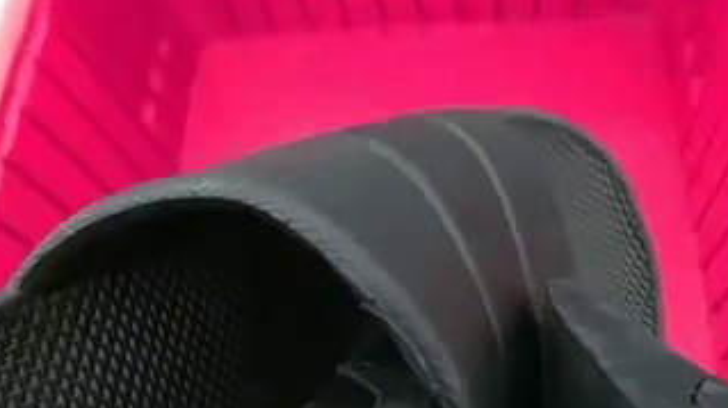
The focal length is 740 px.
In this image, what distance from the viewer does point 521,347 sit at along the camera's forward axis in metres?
0.10

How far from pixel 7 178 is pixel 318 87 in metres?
0.28

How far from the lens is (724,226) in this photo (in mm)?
453

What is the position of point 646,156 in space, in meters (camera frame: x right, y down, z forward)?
(0.214, -0.036, 0.540)

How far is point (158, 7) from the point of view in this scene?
573mm

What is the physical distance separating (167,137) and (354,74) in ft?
0.52

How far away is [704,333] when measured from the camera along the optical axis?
0.48 meters

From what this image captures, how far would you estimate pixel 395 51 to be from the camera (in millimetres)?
618

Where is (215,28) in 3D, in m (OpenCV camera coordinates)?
(-0.124, -0.149, 0.632)

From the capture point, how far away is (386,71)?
612mm

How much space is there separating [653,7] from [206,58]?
376 mm

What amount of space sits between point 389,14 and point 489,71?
0.10m

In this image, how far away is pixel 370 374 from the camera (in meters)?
0.07

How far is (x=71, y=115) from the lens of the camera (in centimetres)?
45.1

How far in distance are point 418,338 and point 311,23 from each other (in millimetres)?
573

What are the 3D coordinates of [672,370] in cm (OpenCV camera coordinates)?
(3.1, 1.7, 7.3)

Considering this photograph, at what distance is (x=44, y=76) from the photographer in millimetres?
425
